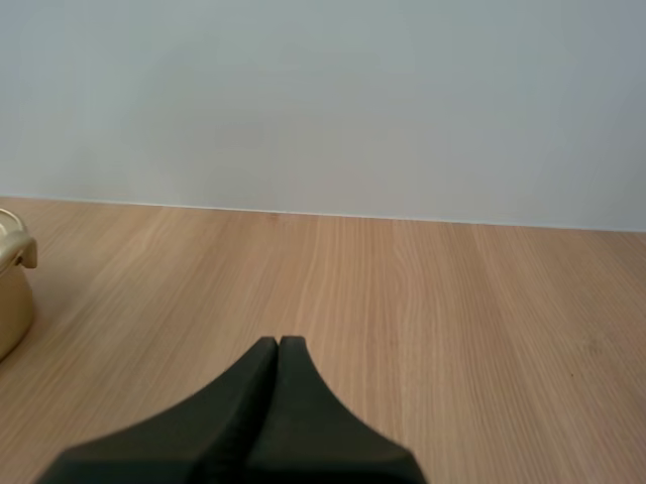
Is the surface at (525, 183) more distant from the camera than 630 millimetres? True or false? False.
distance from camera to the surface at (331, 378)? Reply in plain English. Roughly 261 millimetres.
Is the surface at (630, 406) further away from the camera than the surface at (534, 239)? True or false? False.
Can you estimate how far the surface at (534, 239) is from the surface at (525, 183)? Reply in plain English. Approximately 59 millimetres.
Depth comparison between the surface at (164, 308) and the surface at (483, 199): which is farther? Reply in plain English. The surface at (483, 199).
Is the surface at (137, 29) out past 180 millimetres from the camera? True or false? True.
